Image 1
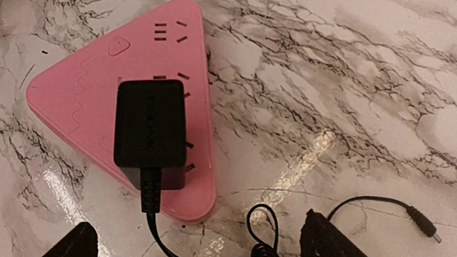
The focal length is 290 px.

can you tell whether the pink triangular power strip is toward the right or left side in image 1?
Left.
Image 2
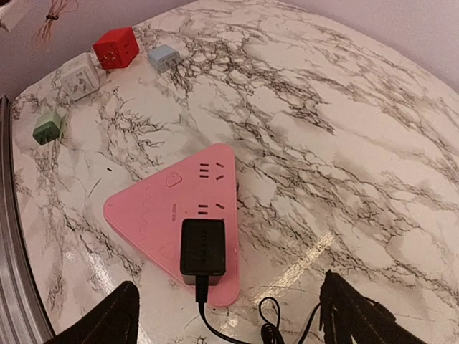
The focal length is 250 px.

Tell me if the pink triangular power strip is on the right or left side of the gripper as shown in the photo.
Left.
